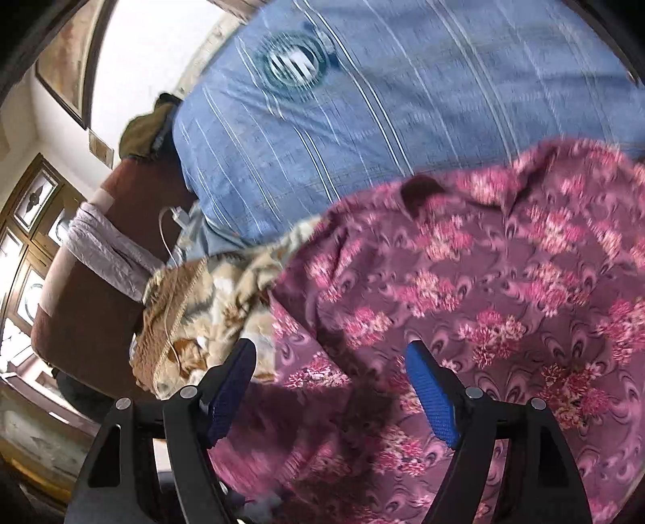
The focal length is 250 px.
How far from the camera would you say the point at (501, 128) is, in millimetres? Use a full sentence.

From the viewpoint of this photo, the point at (501, 128) is 205 mm away.

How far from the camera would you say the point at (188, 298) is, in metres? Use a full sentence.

From the lens, the point at (188, 298) is about 0.522 m away.

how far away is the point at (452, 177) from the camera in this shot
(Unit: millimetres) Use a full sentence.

In this image, the depth of the point at (452, 177) is roughly 251 mm.

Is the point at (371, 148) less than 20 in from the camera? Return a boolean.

true

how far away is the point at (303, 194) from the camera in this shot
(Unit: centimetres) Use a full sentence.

The point at (303, 194) is at a depth of 44.5 cm.

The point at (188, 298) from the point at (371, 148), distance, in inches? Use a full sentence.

The Euclidean distance from the point at (188, 298) to the point at (371, 148) measures 19.6 in.

